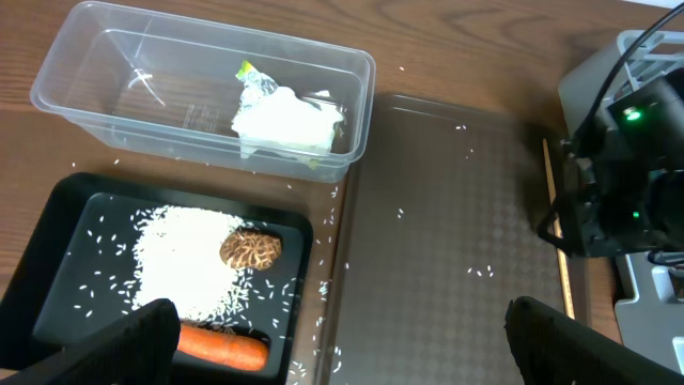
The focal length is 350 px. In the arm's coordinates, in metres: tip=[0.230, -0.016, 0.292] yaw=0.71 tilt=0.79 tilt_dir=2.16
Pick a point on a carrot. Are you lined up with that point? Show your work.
Carrot: pixel (219, 344)
Where the gripper would land if it went straight down: (309, 313)
Error right in the image ≈ -0.085 m
Error up in the image ≈ -0.030 m
Image right, in the arm's axes = (cos(yaw), sin(yaw)) = (cos(0.71), sin(0.71)) = (0.758, 0.652)
Image up, in the arm's axes = (-sin(yaw), cos(yaw)) = (-0.652, 0.758)
Move = error right × image right + error up × image up = -0.085 × (0.758, 0.652) + (-0.030) × (-0.652, 0.758) = (-0.045, -0.078) m
Target = tip + move = (0.230, -0.016) + (-0.045, -0.078) = (0.185, -0.094) m
Distance to move = √((-0.045)² + (-0.078)²) = 0.090 m
Lined up (within 0.02 m)? 0.090 ≥ 0.02, so no
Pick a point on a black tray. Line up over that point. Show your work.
Black tray: pixel (47, 266)
Where the gripper would land if it went straight down: (309, 313)
Error right in the image ≈ -0.268 m
Error up in the image ≈ 0.042 m
Image right, in the arm's axes = (cos(yaw), sin(yaw)) = (cos(0.71), sin(0.71)) = (0.758, 0.652)
Image up, in the arm's axes = (-sin(yaw), cos(yaw)) = (-0.652, 0.758)
Move = error right × image right + error up × image up = -0.268 × (0.758, 0.652) + 0.042 × (-0.652, 0.758) = (-0.231, -0.143) m
Target = tip + move = (0.230, -0.016) + (-0.231, -0.143) = (-0.001, -0.159) m
Distance to move = √((-0.231)² + (-0.143)²) = 0.272 m
Lined up before the move (within 0.02 m)? 0.272 ≥ 0.02, so no
